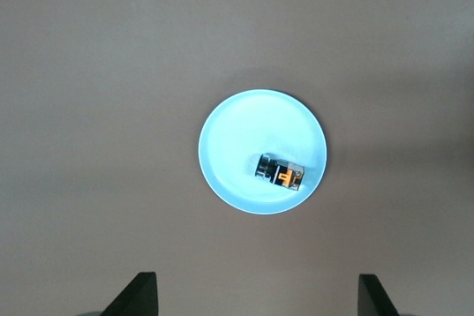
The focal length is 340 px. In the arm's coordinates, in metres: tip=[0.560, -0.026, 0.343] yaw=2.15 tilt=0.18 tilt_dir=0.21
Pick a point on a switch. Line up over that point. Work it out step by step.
Switch: pixel (281, 171)
Where the gripper would land: (287, 147)
Offset right in the image ≈ -0.007 m
Offset up in the image ≈ -0.028 m
Image right, in the arm's axes = (cos(yaw), sin(yaw)) = (cos(2.15), sin(2.15)) = (-0.547, 0.837)
Image up, in the arm's axes = (-sin(yaw), cos(yaw)) = (-0.837, -0.547)
Move = offset right × image right + offset up × image up = -0.007 × (-0.547, 0.837) + (-0.028) × (-0.837, -0.547) = (0.027, 0.009) m
New position = tip + move = (0.560, -0.026) + (0.027, 0.009) = (0.587, -0.017) m
Length of the move = √(0.027² + 0.009²) = 0.028 m
Lined up to begin with (within 0.02 m)? 0.028 ≥ 0.02, so no
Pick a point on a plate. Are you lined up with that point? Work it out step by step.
Plate: pixel (232, 138)
Where the gripper would land: (287, 147)
Offset right in the image ≈ -0.079 m
Offset up in the image ≈ 0.014 m
Image right, in the arm's axes = (cos(yaw), sin(yaw)) = (cos(2.15), sin(2.15)) = (-0.547, 0.837)
Image up, in the arm's axes = (-sin(yaw), cos(yaw)) = (-0.837, -0.547)
Move = offset right × image right + offset up × image up = -0.079 × (-0.547, 0.837) + 0.014 × (-0.837, -0.547) = (0.031, -0.074) m
New position = tip + move = (0.560, -0.026) + (0.031, -0.074) = (0.591, -0.100) m
Length of the move = √(0.031² + (-0.074)²) = 0.080 m
Lined up (within 0.02 m)? 0.080 ≥ 0.02, so no
